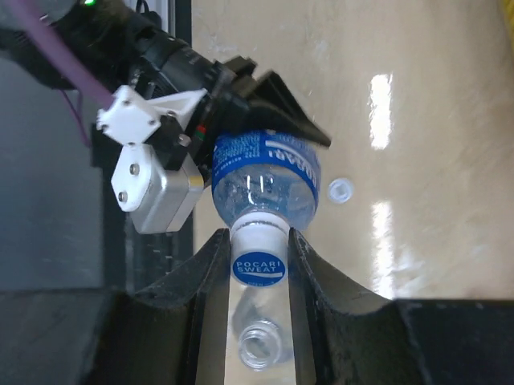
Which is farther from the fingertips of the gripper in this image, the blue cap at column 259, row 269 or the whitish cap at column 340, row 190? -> the whitish cap
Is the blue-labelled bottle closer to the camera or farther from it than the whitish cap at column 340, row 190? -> closer
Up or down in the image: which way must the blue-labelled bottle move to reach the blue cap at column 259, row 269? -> down
